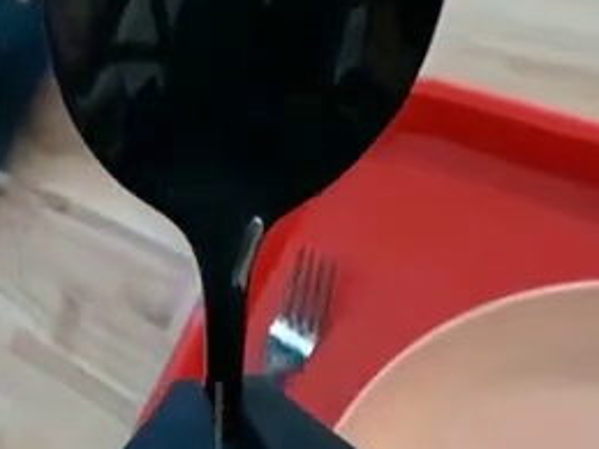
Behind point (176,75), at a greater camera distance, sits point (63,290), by 35.6cm.
